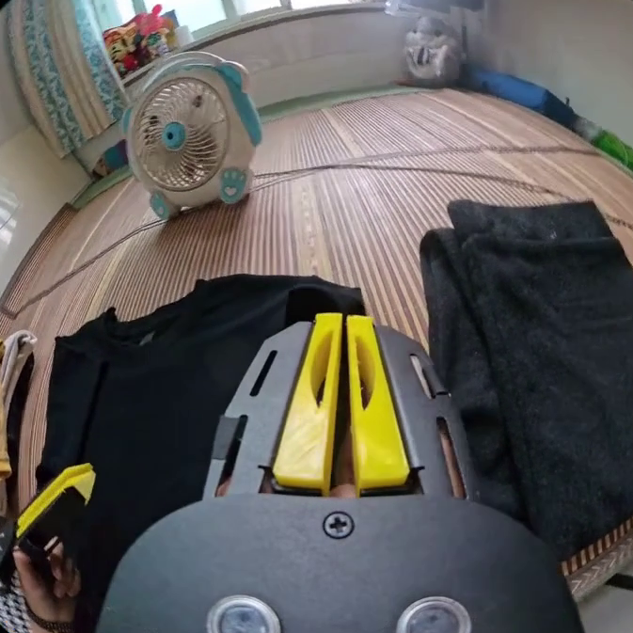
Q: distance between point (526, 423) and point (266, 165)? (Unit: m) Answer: about 0.734 m
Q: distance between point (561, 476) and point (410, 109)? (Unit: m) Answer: about 1.076 m
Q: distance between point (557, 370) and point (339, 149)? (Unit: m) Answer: about 0.652 m
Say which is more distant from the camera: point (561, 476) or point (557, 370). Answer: point (557, 370)
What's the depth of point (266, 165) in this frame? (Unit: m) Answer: about 0.625 m
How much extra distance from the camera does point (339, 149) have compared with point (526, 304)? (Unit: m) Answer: about 0.391 m
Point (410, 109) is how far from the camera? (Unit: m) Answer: about 0.738 m
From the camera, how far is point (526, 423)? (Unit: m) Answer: about 0.148 m
